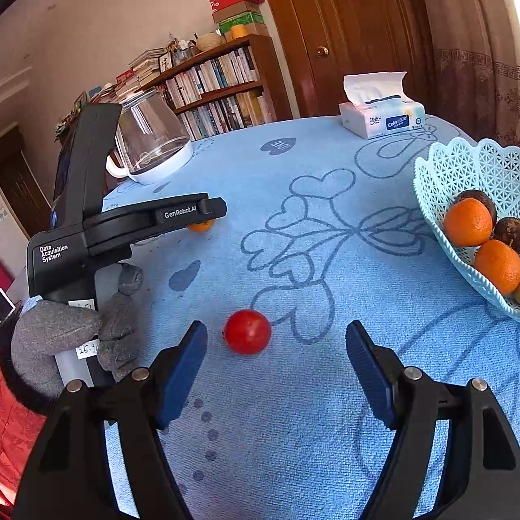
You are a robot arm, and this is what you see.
> If a person has spotted the small red tomato at (247, 331), is looking leftward in the picture the right advice for finding the orange at (467, 221)?
(a) yes
(b) no
b
> Quick one: tapping the small red tomato at (247, 331) to move it farther from the orange at (467, 221). left or right side, as seen in the image?
(a) right
(b) left
a
> Ranking the objects by how close they appear to the image's bottom edge, closest first, does the small red tomato at (247, 331) rank above the orange at (467, 221)?
(a) no
(b) yes
b
